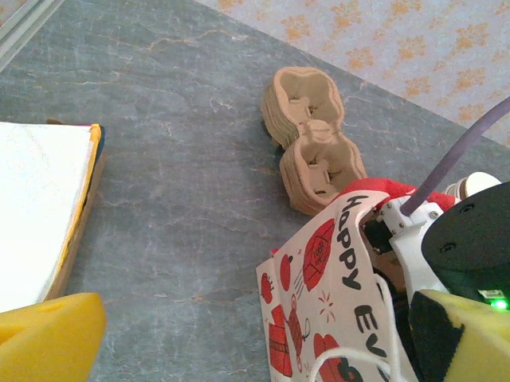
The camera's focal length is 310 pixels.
Query: Under 4 in from my fingertips to the bag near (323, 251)? Reply YES or NO.
Result: NO
